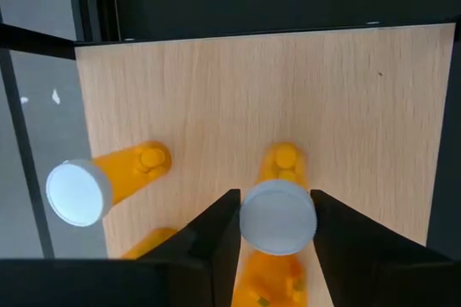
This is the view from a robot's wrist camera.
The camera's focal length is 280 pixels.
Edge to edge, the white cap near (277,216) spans 2.4 centimeters.
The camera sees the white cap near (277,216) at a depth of 8.7 centimeters.
